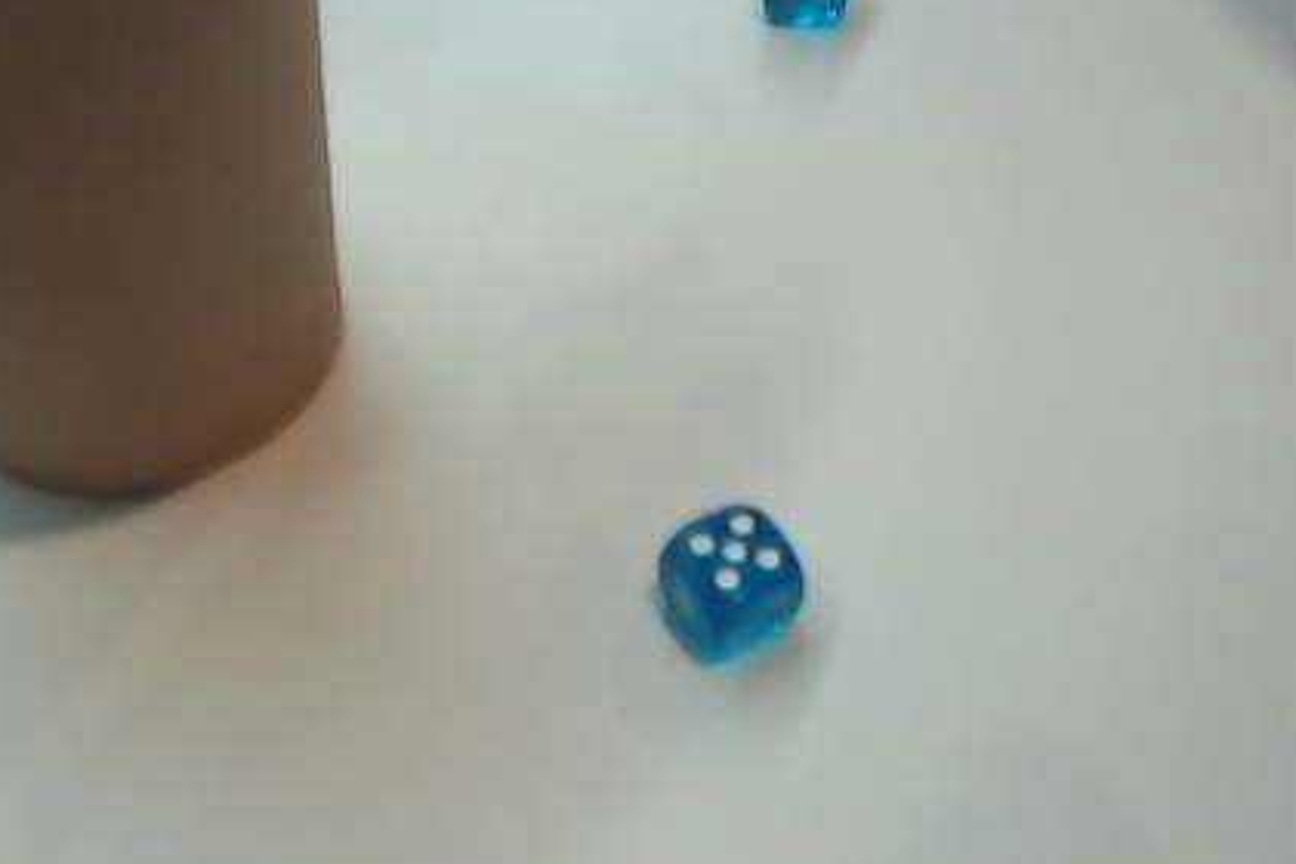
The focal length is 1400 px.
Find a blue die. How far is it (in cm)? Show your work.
Pixel: (726, 578)
Endpoints: (664, 614), (791, 551)
Size in the image = √((791 - 664)² + (614 - 551)²) = 142 px
Actual size ≈ 1.4 cm
Depth = focal length × actual size / size in the image = 1400 × 1.4 / 142 = 13.8 cm
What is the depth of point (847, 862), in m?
0.135
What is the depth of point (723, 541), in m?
0.142
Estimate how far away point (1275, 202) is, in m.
0.177
